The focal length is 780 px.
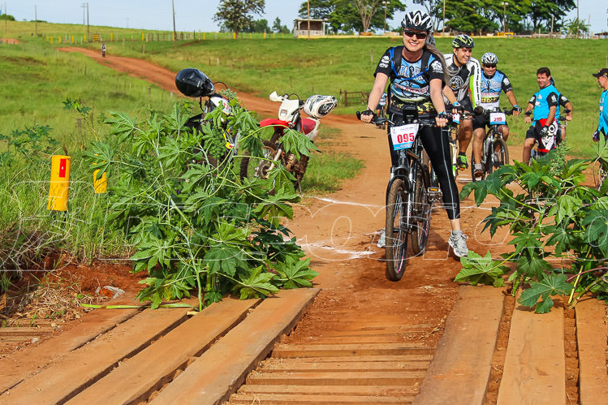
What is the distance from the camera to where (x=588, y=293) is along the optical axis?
5.27 metres

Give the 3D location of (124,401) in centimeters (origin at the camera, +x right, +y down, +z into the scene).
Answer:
(-84, 93, 366)

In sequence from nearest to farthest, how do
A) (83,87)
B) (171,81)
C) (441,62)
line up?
(441,62), (83,87), (171,81)

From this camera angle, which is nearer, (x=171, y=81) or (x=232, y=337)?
(x=232, y=337)

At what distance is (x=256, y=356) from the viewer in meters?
4.31

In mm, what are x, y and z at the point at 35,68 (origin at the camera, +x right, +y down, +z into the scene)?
(-13156, -6559, 38318)

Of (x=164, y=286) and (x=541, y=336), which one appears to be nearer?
(x=541, y=336)

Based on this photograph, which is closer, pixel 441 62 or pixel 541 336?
pixel 541 336

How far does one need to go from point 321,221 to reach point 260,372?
4978mm

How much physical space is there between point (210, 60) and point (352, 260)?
167ft

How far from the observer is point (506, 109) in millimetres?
11329

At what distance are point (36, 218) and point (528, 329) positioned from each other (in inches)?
166

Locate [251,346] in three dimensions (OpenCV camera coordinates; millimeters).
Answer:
(-302, 822, 4482)

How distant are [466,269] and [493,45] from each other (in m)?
61.2

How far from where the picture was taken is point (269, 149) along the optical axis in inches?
383

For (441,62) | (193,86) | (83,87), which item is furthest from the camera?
(83,87)

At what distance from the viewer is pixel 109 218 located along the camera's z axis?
19.6ft

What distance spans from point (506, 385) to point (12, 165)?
694 cm

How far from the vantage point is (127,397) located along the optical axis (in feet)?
12.2

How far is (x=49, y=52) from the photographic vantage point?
49470 millimetres

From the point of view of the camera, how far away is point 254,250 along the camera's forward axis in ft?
19.1

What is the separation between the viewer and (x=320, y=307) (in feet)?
18.3

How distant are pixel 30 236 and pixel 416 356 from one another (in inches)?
141
